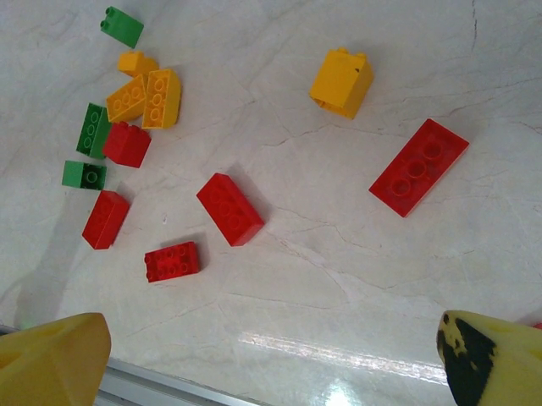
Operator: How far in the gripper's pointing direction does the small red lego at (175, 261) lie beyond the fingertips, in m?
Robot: 0.203 metres
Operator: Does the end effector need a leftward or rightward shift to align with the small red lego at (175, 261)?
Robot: left
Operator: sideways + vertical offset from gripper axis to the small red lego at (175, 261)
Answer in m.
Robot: left 0.093 metres; down 0.125 metres
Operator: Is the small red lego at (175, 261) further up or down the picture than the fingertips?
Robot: up
